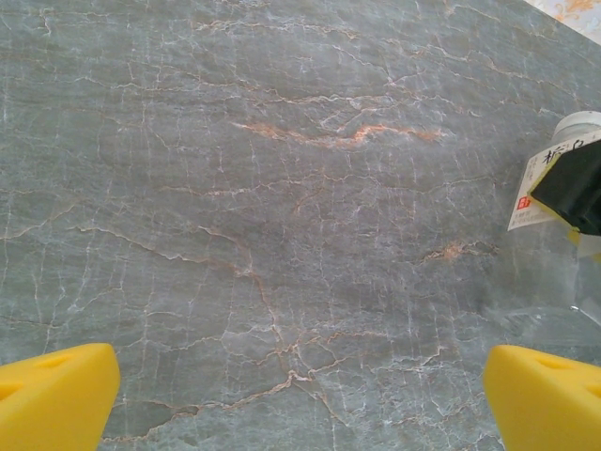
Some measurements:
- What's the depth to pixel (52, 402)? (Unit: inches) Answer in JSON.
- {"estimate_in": 2.8}
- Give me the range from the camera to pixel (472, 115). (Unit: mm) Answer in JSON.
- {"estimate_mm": 334}
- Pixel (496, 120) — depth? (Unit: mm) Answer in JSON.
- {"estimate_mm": 341}
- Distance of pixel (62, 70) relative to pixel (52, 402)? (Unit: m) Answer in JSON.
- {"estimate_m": 0.226}
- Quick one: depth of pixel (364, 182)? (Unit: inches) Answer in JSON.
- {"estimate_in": 10.7}
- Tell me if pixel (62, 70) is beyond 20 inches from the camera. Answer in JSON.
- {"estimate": false}
